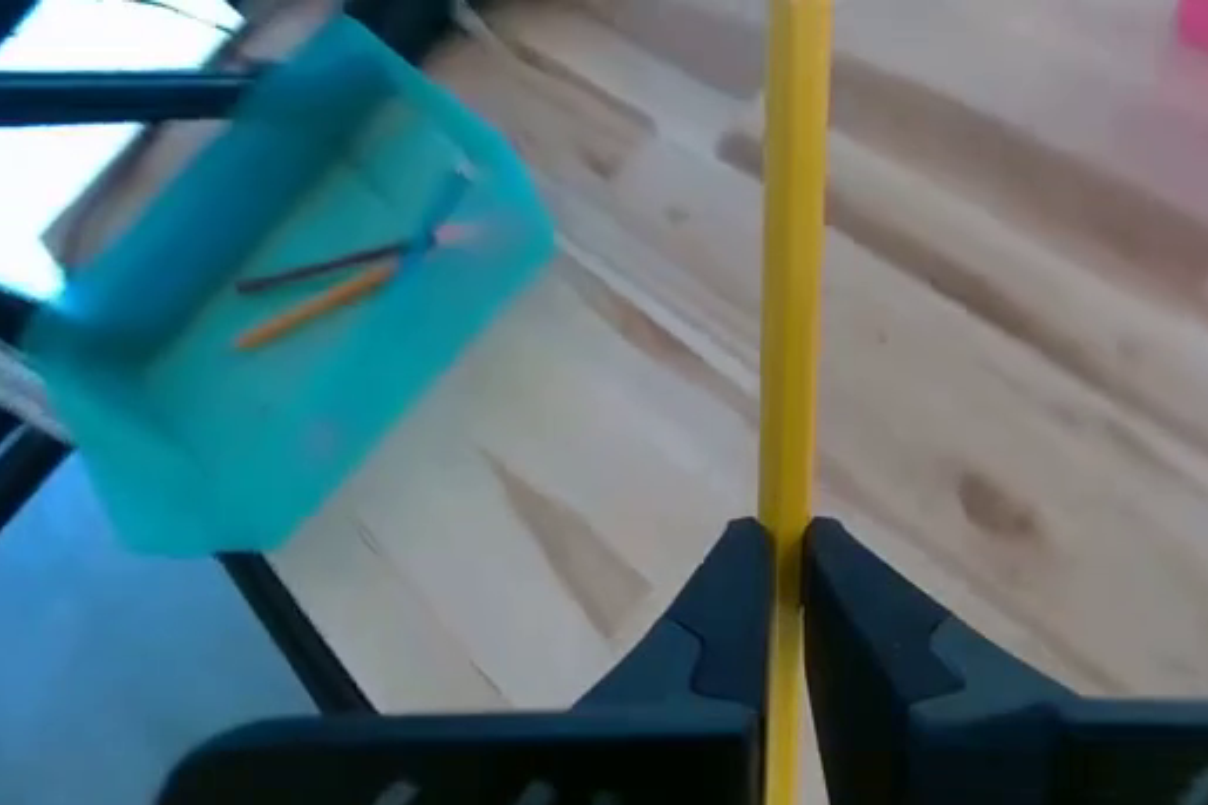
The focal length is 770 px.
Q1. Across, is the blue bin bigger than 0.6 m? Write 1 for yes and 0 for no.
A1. 0

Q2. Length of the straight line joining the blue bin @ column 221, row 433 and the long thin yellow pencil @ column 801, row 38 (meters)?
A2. Looks like 0.457 m.

